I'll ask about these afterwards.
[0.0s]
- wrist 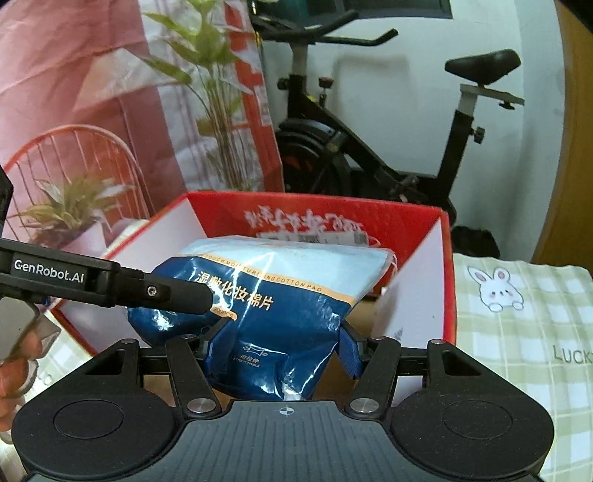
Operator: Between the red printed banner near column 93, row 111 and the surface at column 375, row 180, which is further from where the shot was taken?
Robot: the surface at column 375, row 180
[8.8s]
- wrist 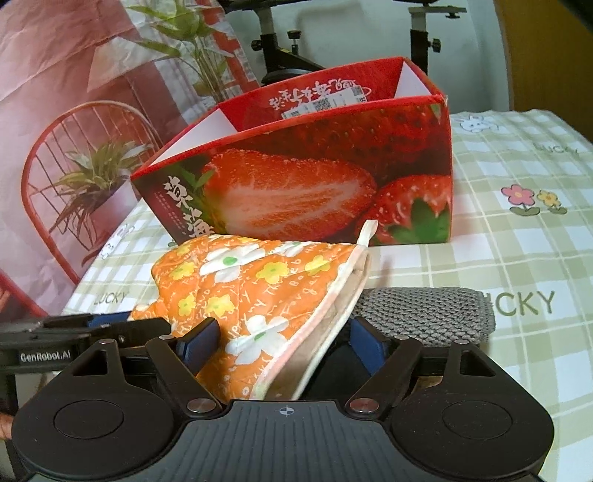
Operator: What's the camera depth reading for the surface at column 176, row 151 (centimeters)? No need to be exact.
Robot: 32 cm
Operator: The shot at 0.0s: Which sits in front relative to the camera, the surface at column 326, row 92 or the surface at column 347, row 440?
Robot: the surface at column 347, row 440
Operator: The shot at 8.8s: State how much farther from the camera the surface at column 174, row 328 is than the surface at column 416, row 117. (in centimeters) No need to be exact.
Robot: 4 cm
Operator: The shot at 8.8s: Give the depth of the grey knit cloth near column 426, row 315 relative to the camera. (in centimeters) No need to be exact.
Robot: 13 cm
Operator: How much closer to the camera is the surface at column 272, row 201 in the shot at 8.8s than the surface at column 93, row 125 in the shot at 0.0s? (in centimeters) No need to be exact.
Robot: 21 cm
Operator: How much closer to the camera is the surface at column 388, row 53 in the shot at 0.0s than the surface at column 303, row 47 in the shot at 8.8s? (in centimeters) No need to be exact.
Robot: 23 cm
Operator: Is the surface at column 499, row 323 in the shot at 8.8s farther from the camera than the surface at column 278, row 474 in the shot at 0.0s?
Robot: yes
